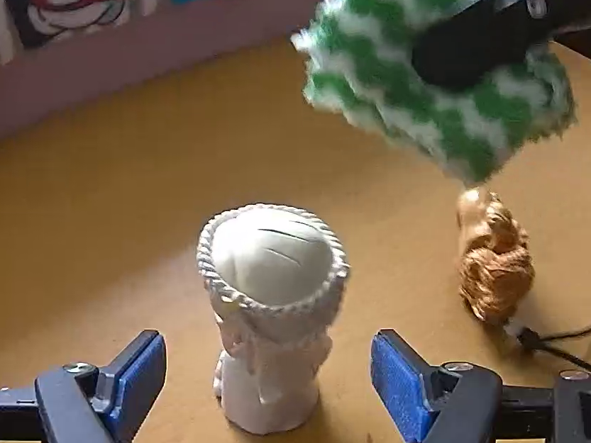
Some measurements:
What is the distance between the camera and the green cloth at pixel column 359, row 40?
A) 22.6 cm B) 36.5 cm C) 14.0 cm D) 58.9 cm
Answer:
C
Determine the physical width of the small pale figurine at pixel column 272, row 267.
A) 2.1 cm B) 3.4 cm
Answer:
B
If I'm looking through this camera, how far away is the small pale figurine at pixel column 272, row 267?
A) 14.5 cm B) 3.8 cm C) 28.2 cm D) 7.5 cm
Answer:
A
